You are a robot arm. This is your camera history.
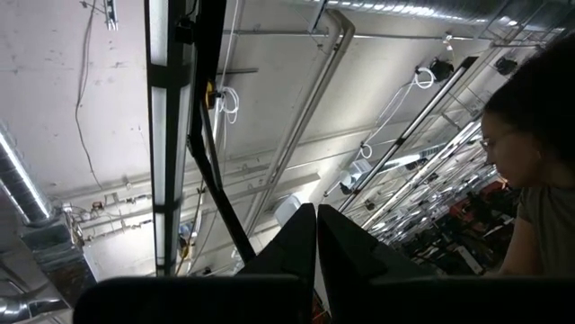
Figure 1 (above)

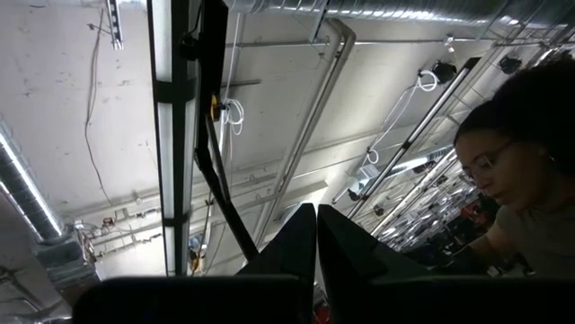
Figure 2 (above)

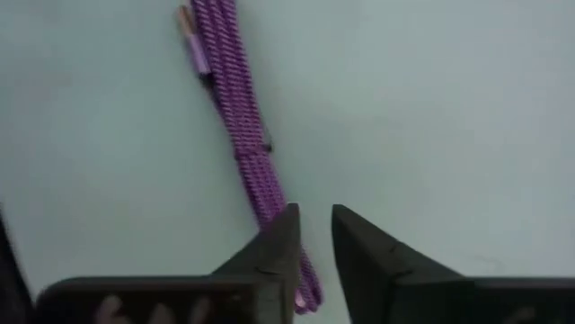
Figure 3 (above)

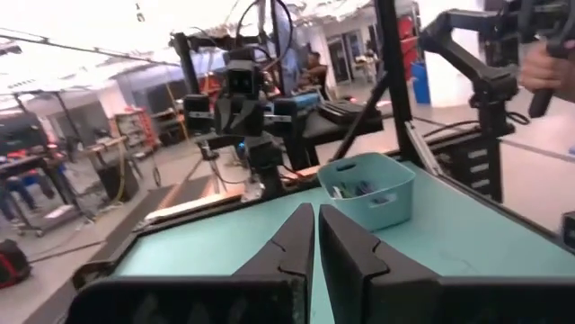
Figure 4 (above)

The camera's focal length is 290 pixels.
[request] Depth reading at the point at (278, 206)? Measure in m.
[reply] 0.778 metres
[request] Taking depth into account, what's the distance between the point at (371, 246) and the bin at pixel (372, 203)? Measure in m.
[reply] 0.474 metres
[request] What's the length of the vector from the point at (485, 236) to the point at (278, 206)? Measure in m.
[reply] 0.464 metres
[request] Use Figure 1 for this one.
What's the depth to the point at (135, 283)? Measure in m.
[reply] 0.033 metres
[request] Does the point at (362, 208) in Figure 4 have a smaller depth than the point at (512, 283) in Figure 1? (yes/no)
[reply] no
